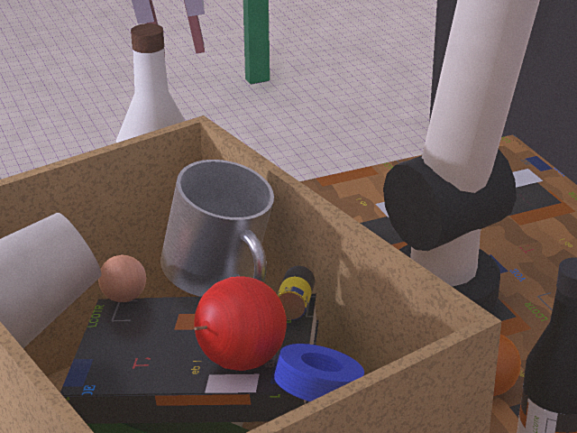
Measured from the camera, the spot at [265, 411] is 87.8 cm away.
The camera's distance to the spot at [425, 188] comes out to 112.2 cm.
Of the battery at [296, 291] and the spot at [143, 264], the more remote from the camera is the spot at [143, 264].
